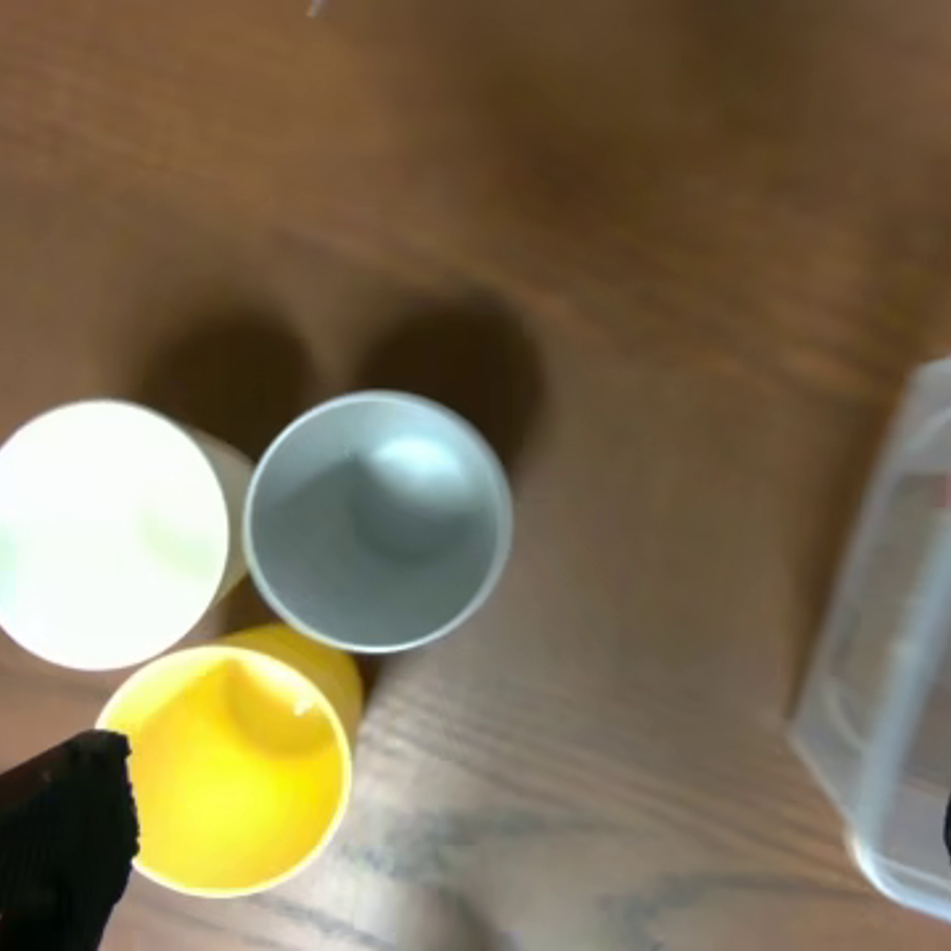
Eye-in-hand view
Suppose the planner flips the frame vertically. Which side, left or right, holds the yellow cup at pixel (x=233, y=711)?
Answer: left
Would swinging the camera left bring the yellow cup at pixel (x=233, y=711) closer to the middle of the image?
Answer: yes
